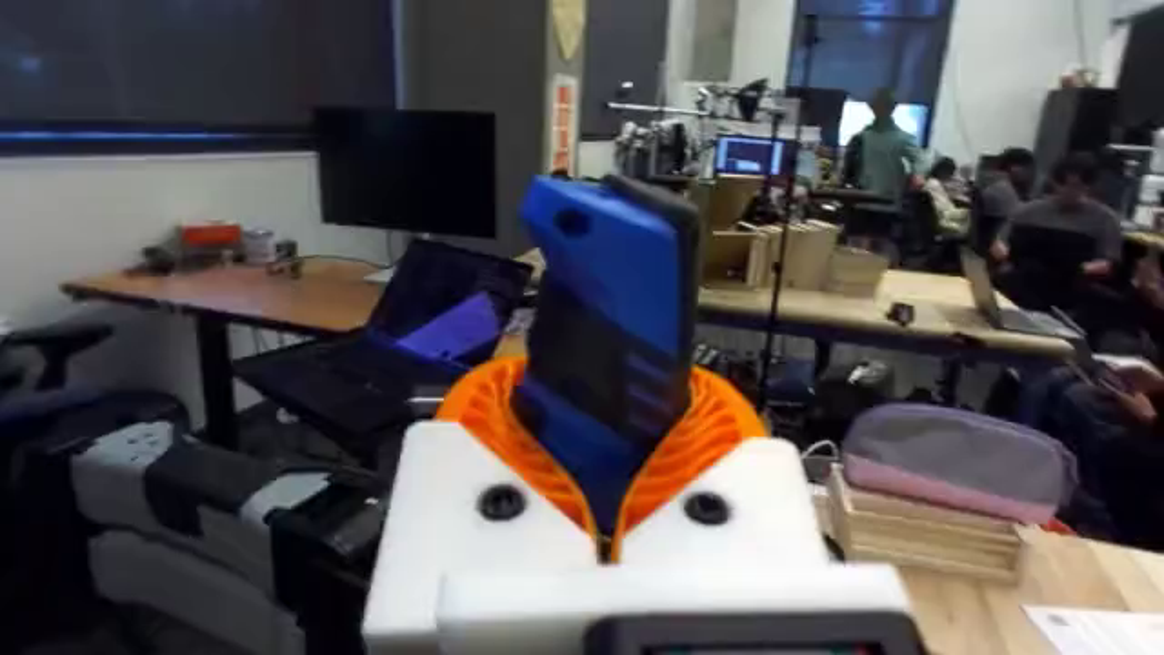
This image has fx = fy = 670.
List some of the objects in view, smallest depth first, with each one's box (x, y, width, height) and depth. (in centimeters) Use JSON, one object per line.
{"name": "wooden box", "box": [828, 466, 196, 118], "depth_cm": 74.1}
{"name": "black laptop", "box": [235, 240, 298, 200], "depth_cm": 115.6}
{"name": "black office chair", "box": [0, 324, 186, 131], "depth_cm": 127.2}
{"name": "black monitor", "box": [313, 107, 184, 131], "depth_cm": 193.7}
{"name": "orange box", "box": [180, 224, 62, 23], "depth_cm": 204.9}
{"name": "gray laptop", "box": [960, 247, 120, 93], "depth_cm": 223.2}
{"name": "wooden box", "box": [702, 231, 55, 51], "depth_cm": 235.2}
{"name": "wooden box", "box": [826, 247, 63, 50], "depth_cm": 239.8}
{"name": "wooden box", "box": [704, 175, 58, 56], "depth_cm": 245.5}
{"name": "black monitor", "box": [715, 135, 80, 41], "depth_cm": 366.9}
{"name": "black laptop", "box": [1008, 226, 89, 60], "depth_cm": 372.4}

